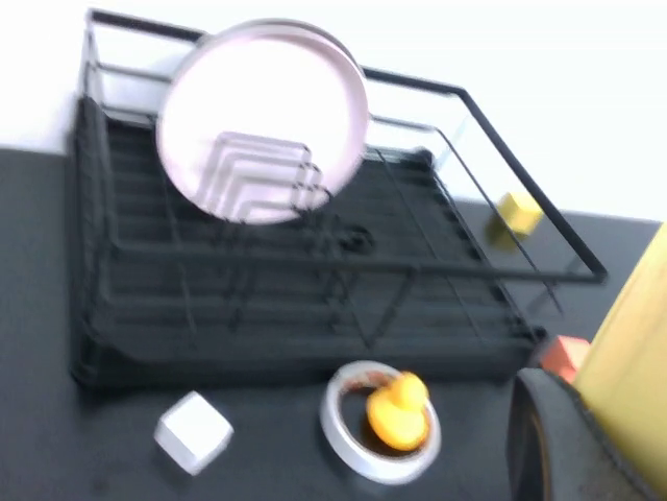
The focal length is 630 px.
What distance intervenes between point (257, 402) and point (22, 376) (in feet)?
0.557

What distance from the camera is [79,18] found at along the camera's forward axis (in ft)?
1.931

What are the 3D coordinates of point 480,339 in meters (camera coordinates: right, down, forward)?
(0.145, 0.077, 0.606)

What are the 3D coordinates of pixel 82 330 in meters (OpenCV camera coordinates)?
(-0.178, 0.051, 0.458)

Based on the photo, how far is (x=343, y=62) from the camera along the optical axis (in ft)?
1.808

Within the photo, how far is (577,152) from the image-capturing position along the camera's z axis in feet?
2.796

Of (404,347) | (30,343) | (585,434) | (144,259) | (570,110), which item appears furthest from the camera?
(570,110)

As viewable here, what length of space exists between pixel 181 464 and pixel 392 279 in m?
0.295

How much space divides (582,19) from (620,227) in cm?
34.3

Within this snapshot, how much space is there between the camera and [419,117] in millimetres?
771

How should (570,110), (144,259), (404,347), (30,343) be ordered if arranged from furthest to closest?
1. (570,110)
2. (404,347)
3. (30,343)
4. (144,259)

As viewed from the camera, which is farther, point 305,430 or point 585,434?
point 305,430

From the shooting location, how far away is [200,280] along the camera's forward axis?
1.813 feet

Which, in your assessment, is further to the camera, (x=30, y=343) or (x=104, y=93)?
(x=104, y=93)

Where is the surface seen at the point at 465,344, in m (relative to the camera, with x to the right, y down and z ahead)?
(0.128, 0.081, 0.595)

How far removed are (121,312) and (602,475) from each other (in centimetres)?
46.4

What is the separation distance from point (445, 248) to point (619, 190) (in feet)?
1.206

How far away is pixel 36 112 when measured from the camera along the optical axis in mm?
638

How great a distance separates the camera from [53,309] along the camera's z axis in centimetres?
50.0

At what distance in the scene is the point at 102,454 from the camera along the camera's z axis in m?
0.425

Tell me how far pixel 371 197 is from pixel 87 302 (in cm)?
37.4

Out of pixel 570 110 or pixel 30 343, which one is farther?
pixel 570 110

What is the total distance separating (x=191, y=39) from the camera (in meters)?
0.628
